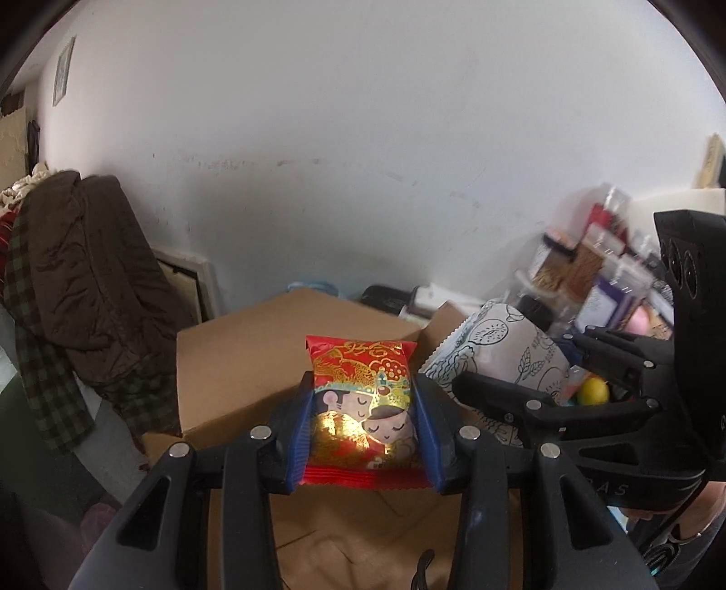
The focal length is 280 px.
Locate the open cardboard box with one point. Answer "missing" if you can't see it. (236, 363)
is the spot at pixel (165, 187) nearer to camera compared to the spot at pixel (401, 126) Nope
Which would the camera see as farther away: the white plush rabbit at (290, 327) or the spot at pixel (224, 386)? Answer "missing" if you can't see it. missing
